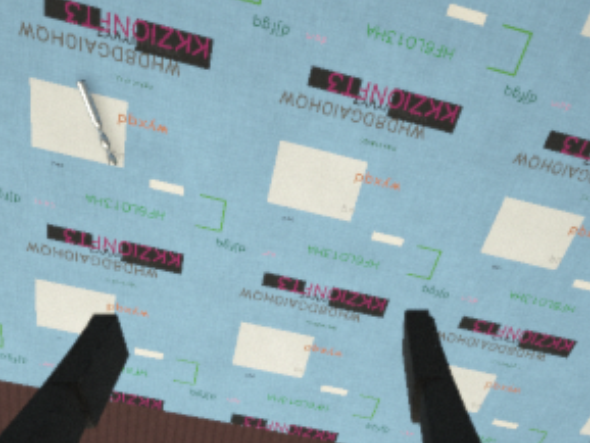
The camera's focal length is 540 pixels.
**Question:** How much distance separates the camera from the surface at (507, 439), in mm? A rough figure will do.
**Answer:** About 578 mm.

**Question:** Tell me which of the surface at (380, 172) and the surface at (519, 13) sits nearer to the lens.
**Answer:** The surface at (519, 13).

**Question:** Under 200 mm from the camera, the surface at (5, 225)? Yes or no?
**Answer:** No.

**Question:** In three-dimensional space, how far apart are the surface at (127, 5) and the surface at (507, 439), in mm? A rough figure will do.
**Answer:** About 560 mm.

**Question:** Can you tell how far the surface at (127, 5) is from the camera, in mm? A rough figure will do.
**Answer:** About 395 mm.

